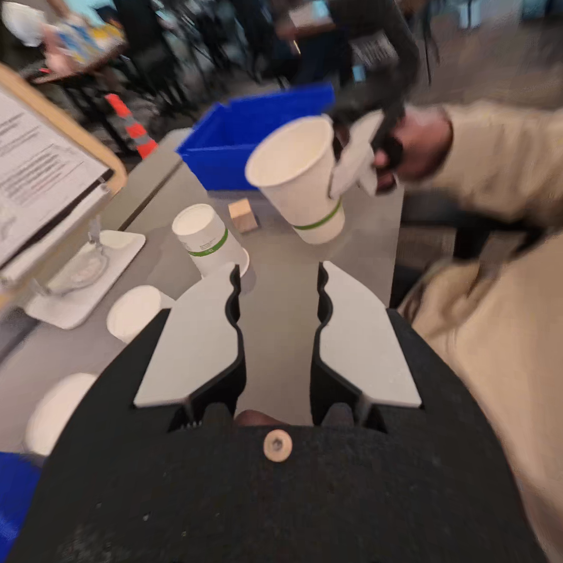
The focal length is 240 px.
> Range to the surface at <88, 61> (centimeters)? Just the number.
200.6
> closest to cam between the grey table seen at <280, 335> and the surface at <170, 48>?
grey table seen at <280, 335>
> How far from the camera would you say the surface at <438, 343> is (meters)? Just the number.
0.300
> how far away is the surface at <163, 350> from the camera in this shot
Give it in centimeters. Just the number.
7.5
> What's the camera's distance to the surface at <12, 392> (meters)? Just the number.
0.363
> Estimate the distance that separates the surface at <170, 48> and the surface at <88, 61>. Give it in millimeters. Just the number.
818
